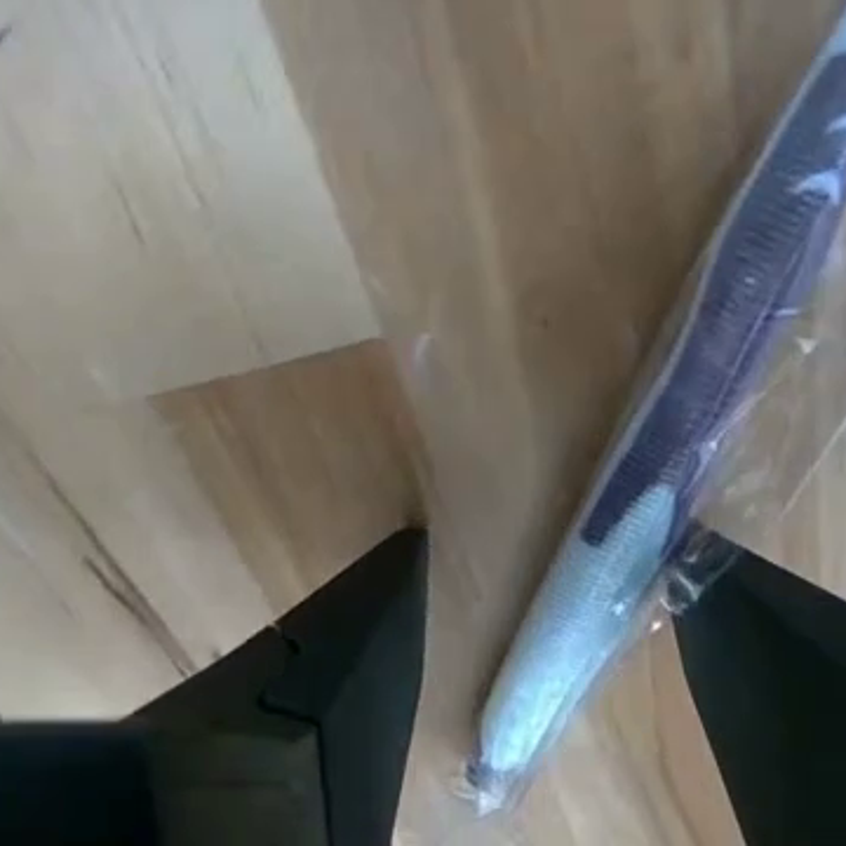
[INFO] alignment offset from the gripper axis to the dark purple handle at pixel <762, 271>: Right 1.6 centimeters, up 4.4 centimeters
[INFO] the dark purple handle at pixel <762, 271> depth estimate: 7.2 centimeters
